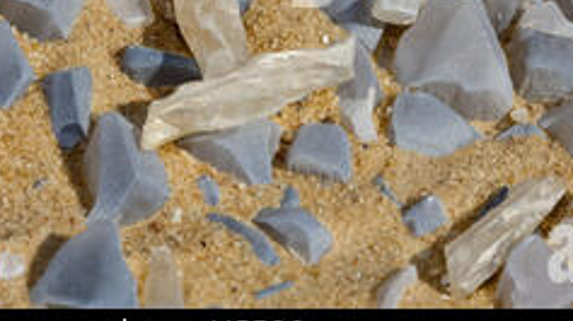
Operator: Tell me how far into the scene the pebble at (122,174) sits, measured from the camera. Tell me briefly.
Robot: Depth: 46.4 centimeters.
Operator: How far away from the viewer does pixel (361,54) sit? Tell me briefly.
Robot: I'd say 50.2 centimeters.
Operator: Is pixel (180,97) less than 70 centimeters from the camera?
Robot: Yes.
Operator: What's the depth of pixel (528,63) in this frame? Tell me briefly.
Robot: That's 50.7 centimeters.
